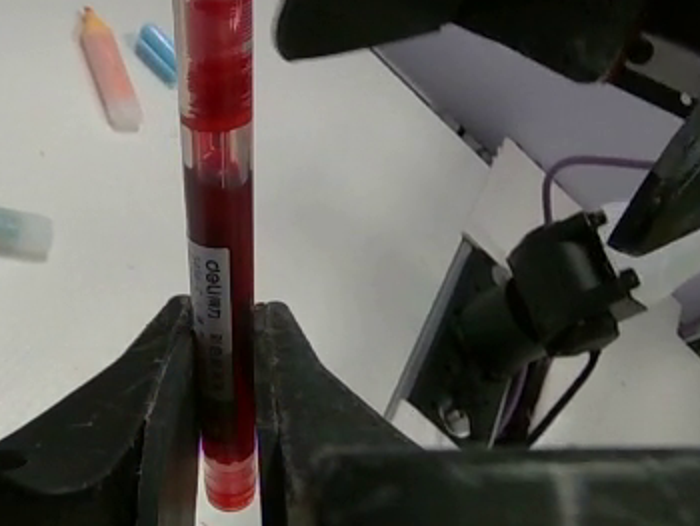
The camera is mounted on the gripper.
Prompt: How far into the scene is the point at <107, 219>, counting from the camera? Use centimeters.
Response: ~48.0 centimeters

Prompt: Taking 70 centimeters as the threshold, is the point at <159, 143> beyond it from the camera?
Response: no

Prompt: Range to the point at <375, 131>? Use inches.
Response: ~28.3 inches

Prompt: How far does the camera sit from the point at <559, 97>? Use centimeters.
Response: ~81.1 centimeters

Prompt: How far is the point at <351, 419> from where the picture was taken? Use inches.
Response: ~3.5 inches

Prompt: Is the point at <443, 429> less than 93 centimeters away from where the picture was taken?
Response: yes

